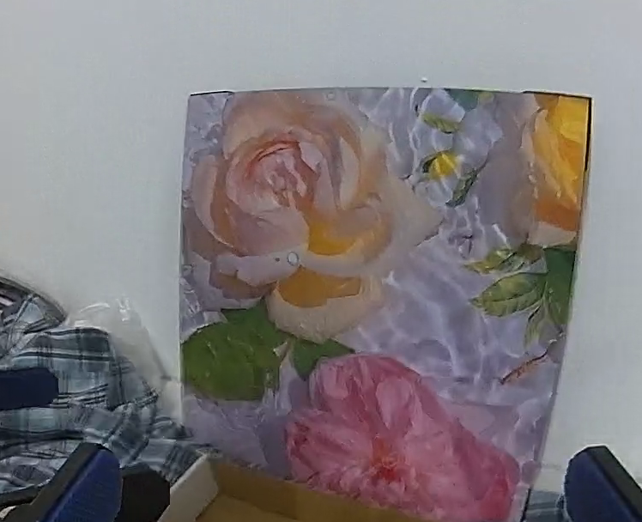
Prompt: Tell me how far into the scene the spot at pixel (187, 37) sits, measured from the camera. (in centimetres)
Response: 39.5 cm

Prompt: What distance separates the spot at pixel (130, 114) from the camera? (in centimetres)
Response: 44.7 cm

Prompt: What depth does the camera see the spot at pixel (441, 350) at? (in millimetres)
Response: 328 mm

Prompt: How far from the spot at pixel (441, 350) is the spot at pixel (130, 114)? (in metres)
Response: 0.336 m

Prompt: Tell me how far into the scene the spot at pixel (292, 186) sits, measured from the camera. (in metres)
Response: 0.366 m

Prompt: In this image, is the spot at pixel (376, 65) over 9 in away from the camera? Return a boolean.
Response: True

